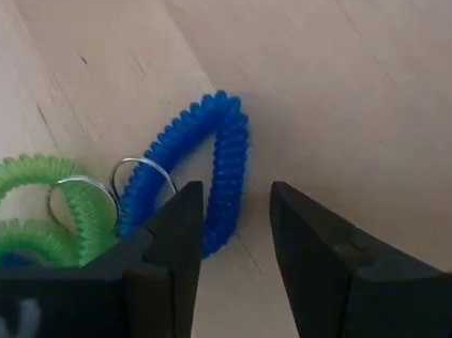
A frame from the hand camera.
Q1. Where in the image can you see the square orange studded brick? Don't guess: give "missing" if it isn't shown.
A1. missing

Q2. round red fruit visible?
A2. no

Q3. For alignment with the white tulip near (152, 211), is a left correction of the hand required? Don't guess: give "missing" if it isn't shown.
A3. missing

